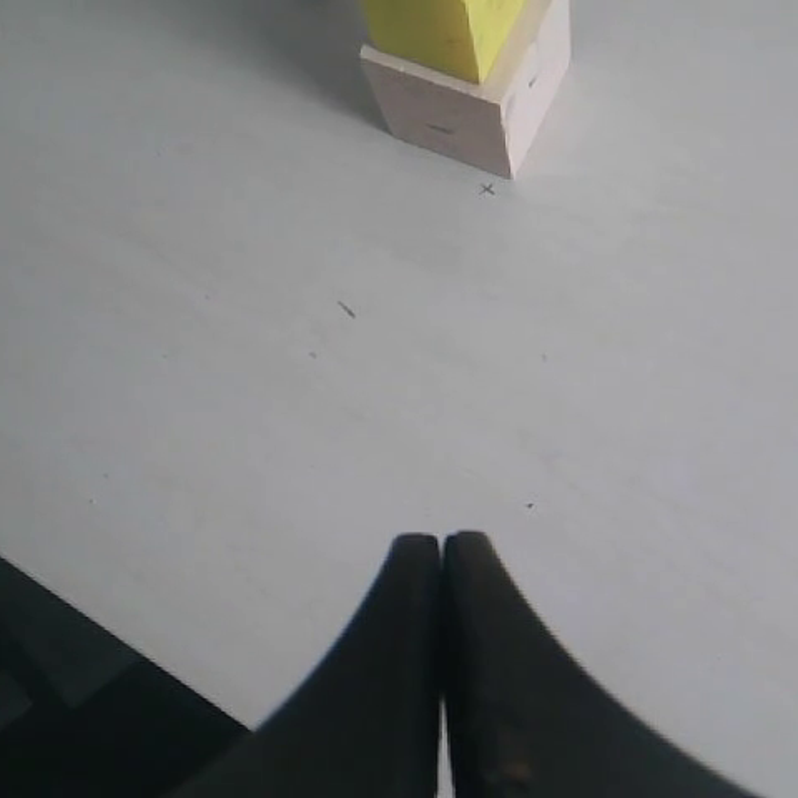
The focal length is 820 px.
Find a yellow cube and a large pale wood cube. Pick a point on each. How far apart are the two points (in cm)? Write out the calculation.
Yellow cube: at (454, 37), depth ≈ 36.7 cm
Large pale wood cube: at (484, 125), depth ≈ 42.1 cm
Gap across the image ≈ 2.9 cm
Depth gap = 42.1 − 36.7 = 5.4 cm
Distance = √(gap across the image² + depth gap²) = √(2.9² + 5.4²) = 6.1 cm
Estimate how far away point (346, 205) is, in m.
0.488
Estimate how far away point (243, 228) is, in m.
0.498
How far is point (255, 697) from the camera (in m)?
0.431
